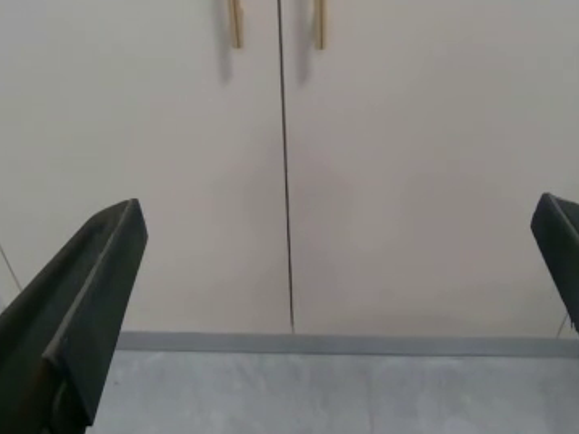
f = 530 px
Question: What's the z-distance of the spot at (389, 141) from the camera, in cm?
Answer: About 60.5 cm.

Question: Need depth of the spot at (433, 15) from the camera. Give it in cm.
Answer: Looks like 52.2 cm.

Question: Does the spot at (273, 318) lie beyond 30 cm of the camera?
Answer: Yes.

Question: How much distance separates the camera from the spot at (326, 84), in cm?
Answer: The depth is 56.8 cm.

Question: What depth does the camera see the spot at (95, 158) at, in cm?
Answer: It's roughly 63.5 cm from the lens.

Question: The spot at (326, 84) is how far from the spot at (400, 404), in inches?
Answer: roughly 20.7 in

